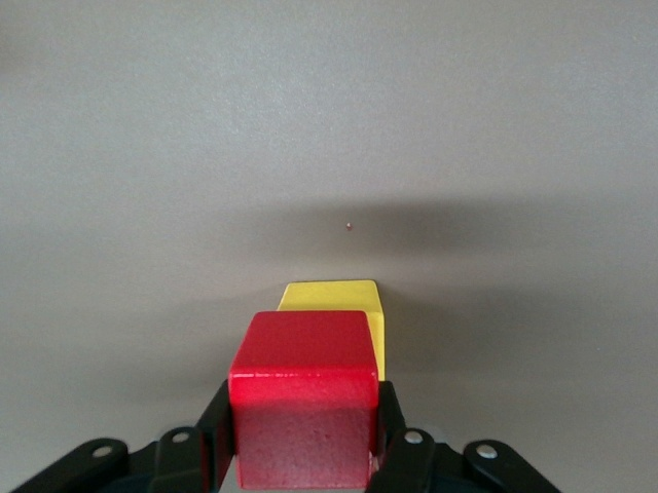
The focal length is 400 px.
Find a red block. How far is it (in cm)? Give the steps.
Position in the image: (302, 375)
Edges: (230, 400), (377, 400)
Span in pixels = 377 - 230 = 147 px
True span: about 4.9 cm
Depth = focal length * true span / span in pixels = 400 * 4.9 / 147 = 13.3 cm
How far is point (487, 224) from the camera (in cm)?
21.3
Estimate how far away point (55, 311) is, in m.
0.234
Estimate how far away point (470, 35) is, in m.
0.191
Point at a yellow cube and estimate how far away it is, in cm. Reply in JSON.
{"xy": [314, 295], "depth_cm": 20.2}
